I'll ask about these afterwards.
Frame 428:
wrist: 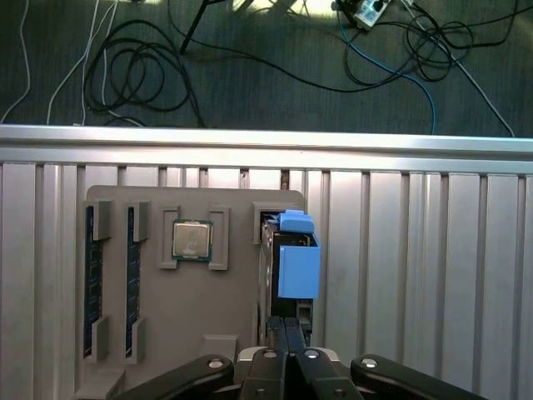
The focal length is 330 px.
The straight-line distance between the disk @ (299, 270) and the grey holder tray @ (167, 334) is 21.0 centimetres.
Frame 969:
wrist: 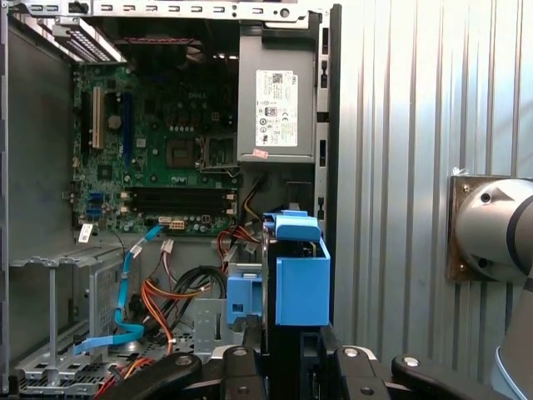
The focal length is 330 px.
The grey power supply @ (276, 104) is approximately 7.5 centimetres in width.
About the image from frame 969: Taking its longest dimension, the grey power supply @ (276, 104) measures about 11.8 centimetres.
